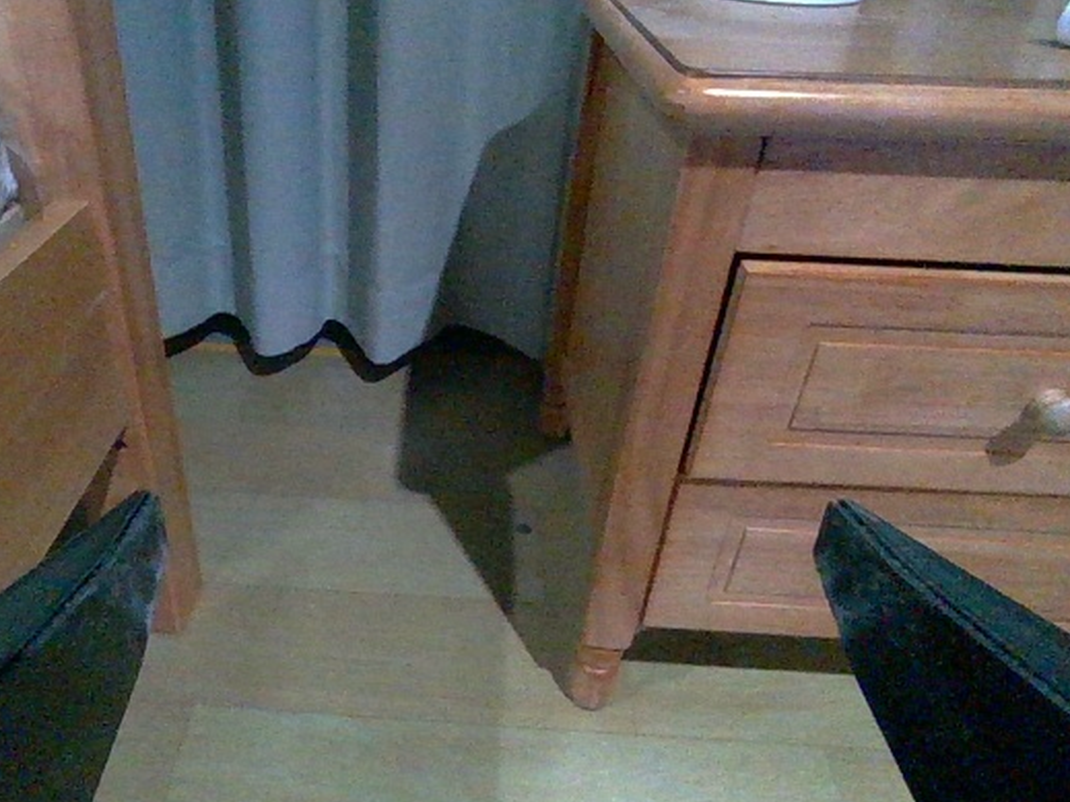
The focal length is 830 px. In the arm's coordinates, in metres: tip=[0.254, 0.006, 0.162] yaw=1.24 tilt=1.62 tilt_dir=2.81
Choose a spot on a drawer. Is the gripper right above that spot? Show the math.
Drawer: pixel (875, 376)
Where the gripper would land: below the image
Offset right in the image ~ 0.251 m
Offset up in the image ~ 0.312 m
Image right, in the arm's axes = (cos(yaw), sin(yaw)) = (cos(1.24), sin(1.24)) = (0.325, 0.946)
Image up, in the arm's axes = (-sin(yaw), cos(yaw)) = (-0.946, 0.325)
Move = offset right * image right + offset up * image up = 0.251 * (0.325, 0.946) + 0.312 * (-0.946, 0.325) = (-0.214, 0.339) m
Goal = tip + move = (0.254, 0.006) + (-0.214, 0.339) = (0.040, 0.345) m
Length of the move = sqrt((-0.214)**2 + 0.339**2) = 0.401 m
Lined up (within 0.02 m)? 0.401 >= 0.02, so no
